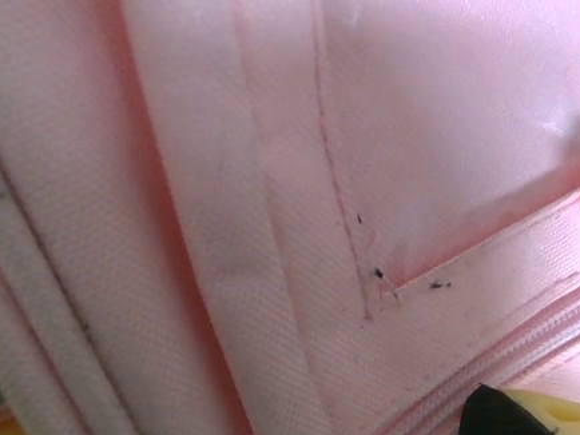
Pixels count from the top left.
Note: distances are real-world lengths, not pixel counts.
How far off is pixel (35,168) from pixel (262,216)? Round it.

1 inch.

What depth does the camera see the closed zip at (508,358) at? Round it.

4 inches.

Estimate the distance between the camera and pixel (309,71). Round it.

3 inches.

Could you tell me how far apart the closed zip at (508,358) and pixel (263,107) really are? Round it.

3 inches.

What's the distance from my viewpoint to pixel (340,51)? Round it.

3 inches.

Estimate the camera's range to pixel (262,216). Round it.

3 inches.

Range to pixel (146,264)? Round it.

3 inches.

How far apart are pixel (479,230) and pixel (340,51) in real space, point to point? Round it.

2 inches.

